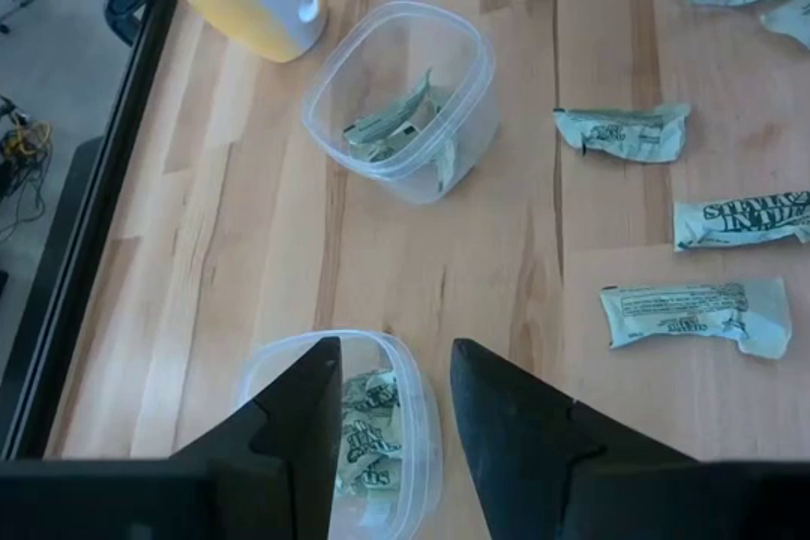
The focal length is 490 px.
Q1. From the camera's view, is it false that the green-and-white packet seen at <737, 309> is to the right of the gripper?
A1. No

Q2. Which side of the frame should the arm head for if it wants to avoid the green-and-white packet seen at <737, 309>: left or right?
A2. Left

Q3. Would moving the gripper right in the camera's view bring it closer to the pale green-and-white paper wrapper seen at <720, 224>?
A3. Yes

Q4. If horizontal pixel positions are counted from the image's right edge, is the pale green-and-white paper wrapper's value larger or smaller than the gripper's?
A4. Smaller

